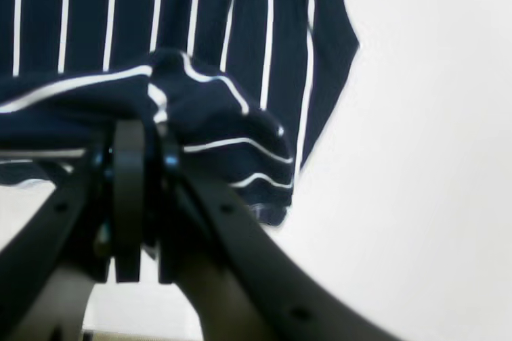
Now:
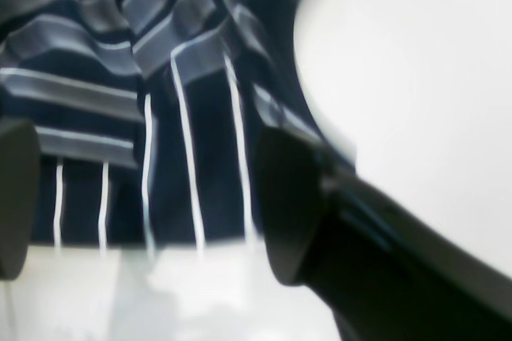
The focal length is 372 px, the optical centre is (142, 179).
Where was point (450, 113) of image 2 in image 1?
[415, 13]
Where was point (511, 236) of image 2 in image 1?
[415, 121]
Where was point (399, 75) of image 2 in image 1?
out of view
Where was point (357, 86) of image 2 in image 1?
out of view
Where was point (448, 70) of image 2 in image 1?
out of view
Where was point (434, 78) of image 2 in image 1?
out of view
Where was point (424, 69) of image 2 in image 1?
out of view
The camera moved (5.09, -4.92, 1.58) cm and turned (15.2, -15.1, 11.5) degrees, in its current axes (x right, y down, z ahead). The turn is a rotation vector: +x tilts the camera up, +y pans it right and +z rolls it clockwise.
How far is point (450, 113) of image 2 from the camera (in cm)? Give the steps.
Same point in image 1: (415, 13)
Lens distortion: small
With the camera's turn undone = (415, 13) rotated by (-15.2, 15.1, -11.5) degrees = (520, 29)
Disparity in y = 29 − 113 = -84 px
Pixels from centre = 29 − 179 = -150 px
Depth = (focal length × move down − pixels from centre × move ahead) / disparity = (372 × (-4.92) − (-150) × 1.58) / (-84) = (-1830.24 − (-237)) / (-84) = -1593.24 / (-84) = 19.0 cm
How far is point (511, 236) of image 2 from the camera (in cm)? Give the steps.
Same point in image 1: (415, 121)
Lens distortion: too large to triangulate
Depth by eye ≈ 18.1 cm
